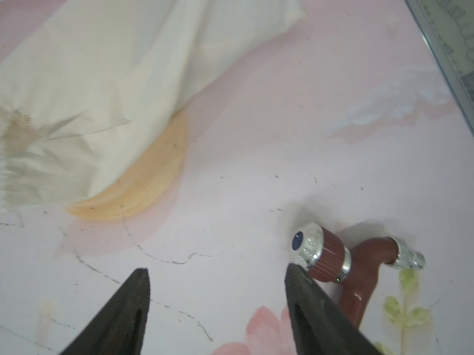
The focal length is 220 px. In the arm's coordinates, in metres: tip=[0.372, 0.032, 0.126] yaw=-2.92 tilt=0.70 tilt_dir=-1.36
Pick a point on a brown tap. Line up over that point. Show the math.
Brown tap: at (319, 251)
Where the gripper would land: (215, 242)
Error right in the picture ≈ 0.079 m
Error up in the picture ≈ -0.001 m
Picture right, in the arm's axes = (cos(yaw), sin(yaw)) = (cos(-2.92), sin(-2.92)) = (-0.976, -0.220)
Picture up, in the arm's axes = (-sin(yaw), cos(yaw)) = (0.220, -0.976)
Move = error right × picture right + error up × picture up = 0.079 × (-0.976, -0.220) + (-0.001) × (0.220, -0.976) = (-0.077, -0.016) m
Goal = tip + move = (0.372, 0.032) + (-0.077, -0.016) = (0.295, 0.016) m
Length of the move = √((-0.077)² + (-0.016)²) = 0.079 m
Lined up before moving (within 0.02 m)? 0.079 ≥ 0.02, so no
